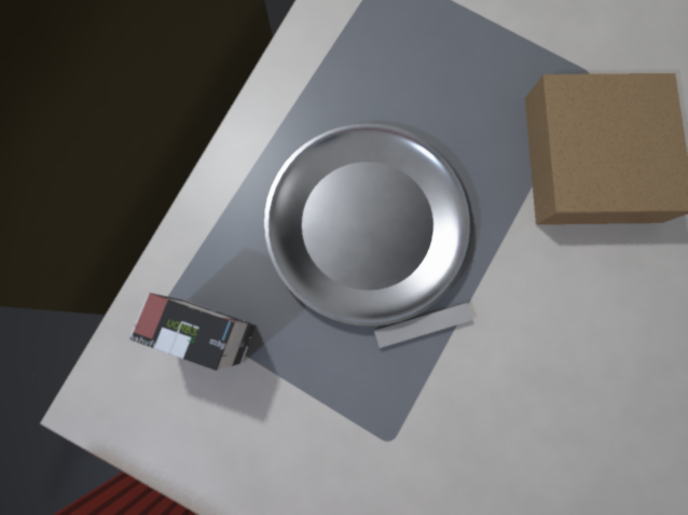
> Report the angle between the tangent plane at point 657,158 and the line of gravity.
90°
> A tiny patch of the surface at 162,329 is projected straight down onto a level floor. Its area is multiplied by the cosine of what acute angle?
0°
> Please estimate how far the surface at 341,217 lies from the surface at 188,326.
7.7 inches
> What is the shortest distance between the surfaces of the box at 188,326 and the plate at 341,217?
2.0 inches
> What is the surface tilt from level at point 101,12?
90°
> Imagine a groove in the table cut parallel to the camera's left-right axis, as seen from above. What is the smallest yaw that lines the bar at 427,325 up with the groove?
16°
